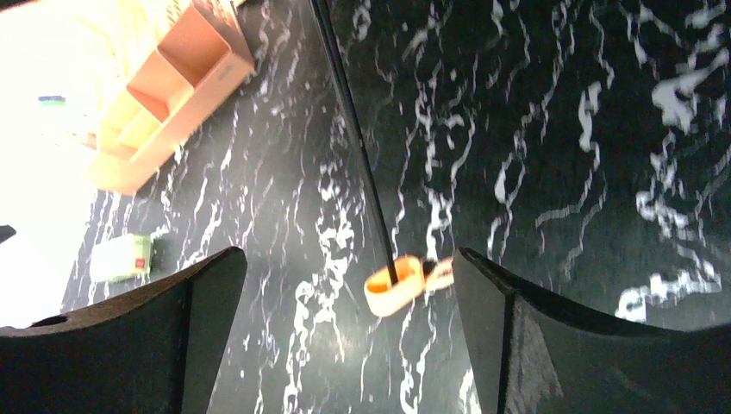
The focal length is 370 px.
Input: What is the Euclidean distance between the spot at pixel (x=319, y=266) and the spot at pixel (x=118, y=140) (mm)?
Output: About 404 mm apart.
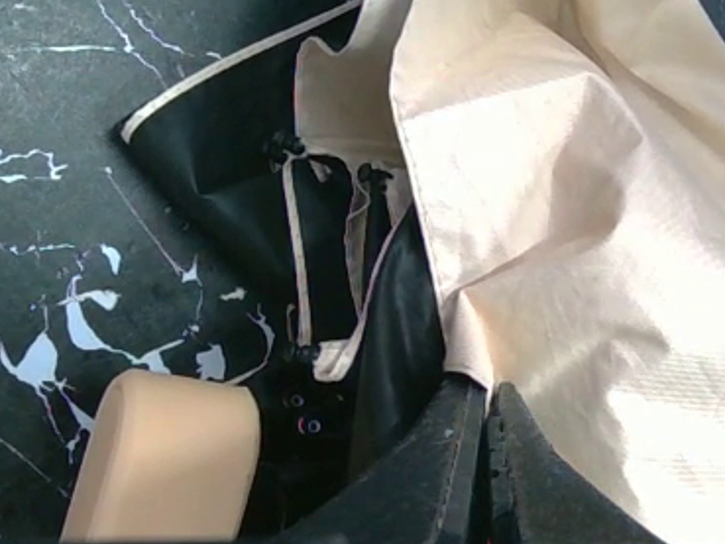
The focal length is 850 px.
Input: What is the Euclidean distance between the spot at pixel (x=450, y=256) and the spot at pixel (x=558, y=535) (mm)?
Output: About 73 mm apart.
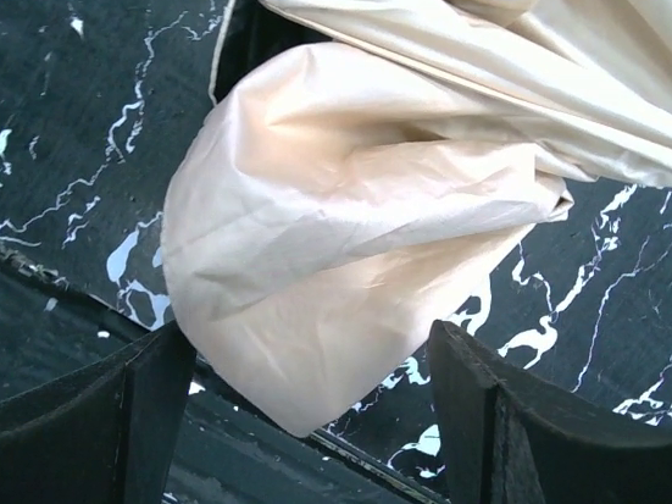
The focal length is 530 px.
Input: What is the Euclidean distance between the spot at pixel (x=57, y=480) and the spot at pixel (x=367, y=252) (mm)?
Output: About 78 mm apart.
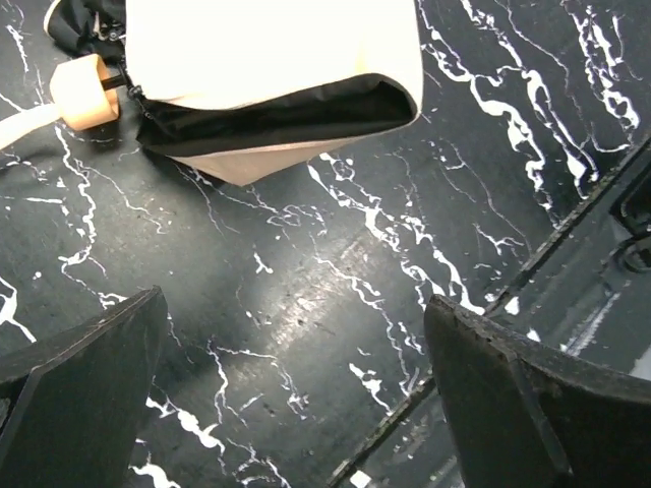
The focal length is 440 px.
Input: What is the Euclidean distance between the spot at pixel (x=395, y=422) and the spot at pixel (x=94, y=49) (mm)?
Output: About 294 mm apart.
